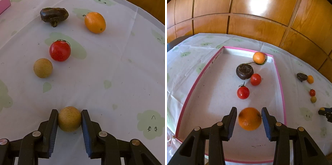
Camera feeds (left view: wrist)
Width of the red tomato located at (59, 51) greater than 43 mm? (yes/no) no
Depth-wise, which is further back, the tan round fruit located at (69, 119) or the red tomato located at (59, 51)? the red tomato
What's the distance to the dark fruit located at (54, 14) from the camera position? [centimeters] 14.7 cm
